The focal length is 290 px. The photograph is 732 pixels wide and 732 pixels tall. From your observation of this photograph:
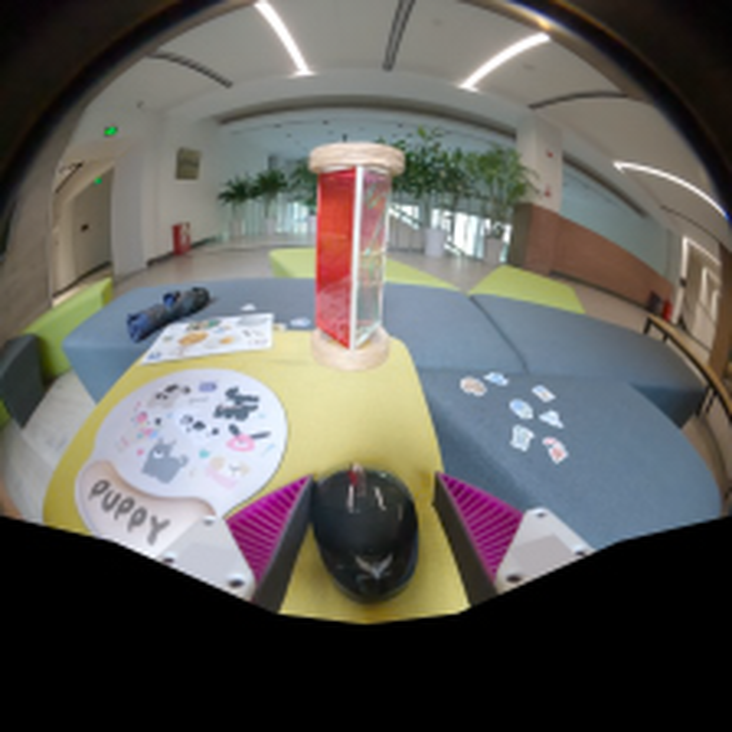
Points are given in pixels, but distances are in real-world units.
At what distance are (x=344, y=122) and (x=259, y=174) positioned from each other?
2.199 meters

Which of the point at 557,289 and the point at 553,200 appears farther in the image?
the point at 553,200

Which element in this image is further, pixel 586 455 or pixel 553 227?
pixel 553 227

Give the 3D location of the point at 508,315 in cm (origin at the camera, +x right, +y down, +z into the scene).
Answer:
(37.8, -13.3, 69.0)

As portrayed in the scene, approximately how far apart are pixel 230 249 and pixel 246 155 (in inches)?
116.55

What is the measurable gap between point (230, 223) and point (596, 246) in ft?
25.245

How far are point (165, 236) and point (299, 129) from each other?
144.83 inches

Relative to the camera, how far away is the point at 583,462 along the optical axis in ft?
0.884

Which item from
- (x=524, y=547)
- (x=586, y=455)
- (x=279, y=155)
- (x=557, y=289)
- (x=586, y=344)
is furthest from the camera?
(x=279, y=155)

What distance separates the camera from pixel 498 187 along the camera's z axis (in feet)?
10.720

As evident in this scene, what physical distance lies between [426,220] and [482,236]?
1017 millimetres

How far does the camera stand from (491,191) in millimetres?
3326

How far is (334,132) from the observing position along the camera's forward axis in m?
4.580

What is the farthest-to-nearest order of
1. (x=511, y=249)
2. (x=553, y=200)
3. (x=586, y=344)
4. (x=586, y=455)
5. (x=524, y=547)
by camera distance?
(x=511, y=249) → (x=553, y=200) → (x=586, y=344) → (x=586, y=455) → (x=524, y=547)

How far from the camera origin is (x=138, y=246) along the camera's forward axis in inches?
126.14

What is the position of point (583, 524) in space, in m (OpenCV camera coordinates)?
(0.229, 0.169, 0.194)

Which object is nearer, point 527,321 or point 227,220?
point 527,321

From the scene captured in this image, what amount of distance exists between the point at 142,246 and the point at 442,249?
490.6 centimetres

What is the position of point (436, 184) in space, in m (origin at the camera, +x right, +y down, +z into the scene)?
(0.975, -2.528, 3.341)

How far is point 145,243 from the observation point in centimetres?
324.9

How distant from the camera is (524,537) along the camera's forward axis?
0.253ft

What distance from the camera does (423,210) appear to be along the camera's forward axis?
4.424 meters

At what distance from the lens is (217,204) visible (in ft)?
16.019
